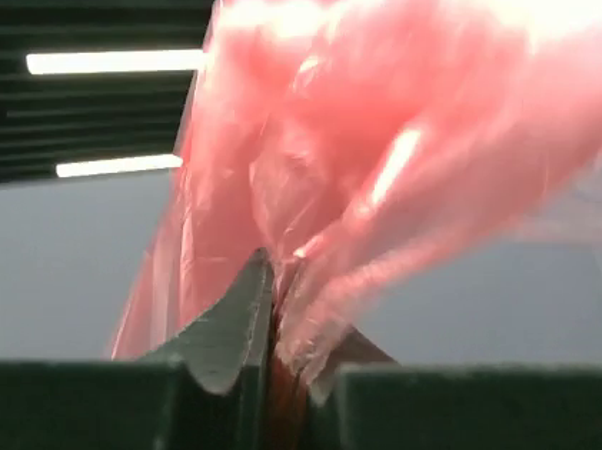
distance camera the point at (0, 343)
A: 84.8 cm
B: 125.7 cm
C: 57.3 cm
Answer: C
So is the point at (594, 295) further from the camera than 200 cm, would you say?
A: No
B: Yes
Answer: A
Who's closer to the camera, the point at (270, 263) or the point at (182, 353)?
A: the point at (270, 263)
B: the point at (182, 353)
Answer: B
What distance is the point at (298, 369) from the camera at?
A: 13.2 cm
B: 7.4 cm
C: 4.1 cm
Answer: B
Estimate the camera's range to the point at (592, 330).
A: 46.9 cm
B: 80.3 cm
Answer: B
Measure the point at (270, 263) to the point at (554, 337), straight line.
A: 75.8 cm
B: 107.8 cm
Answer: A
